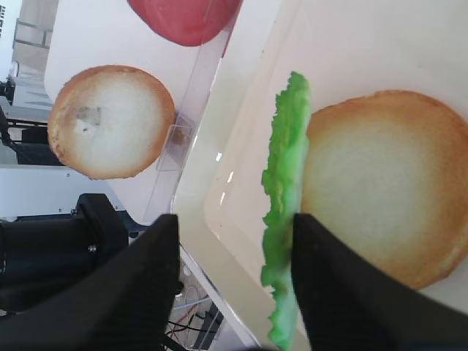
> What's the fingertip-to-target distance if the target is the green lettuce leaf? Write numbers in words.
twenty-six millimetres
